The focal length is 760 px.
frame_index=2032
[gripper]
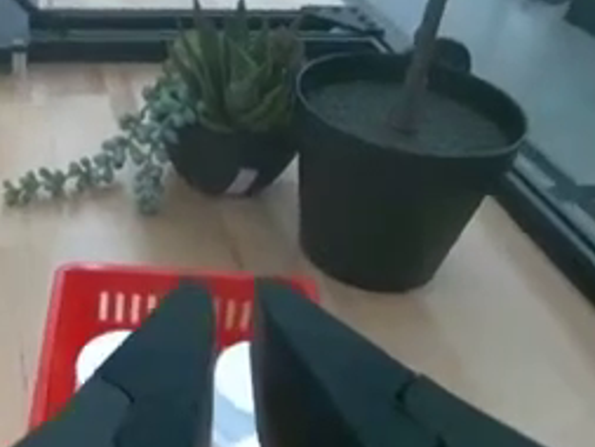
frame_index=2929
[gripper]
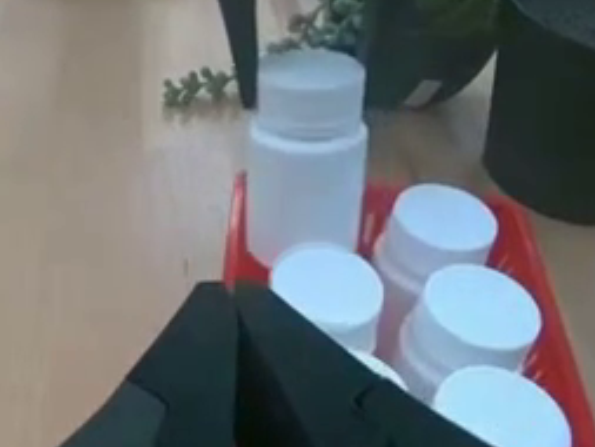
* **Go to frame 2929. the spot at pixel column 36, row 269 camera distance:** 33 cm
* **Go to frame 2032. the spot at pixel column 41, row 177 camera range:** 46 cm
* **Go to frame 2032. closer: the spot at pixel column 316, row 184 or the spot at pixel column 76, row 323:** The spot at pixel column 76, row 323
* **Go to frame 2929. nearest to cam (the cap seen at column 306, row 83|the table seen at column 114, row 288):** The cap
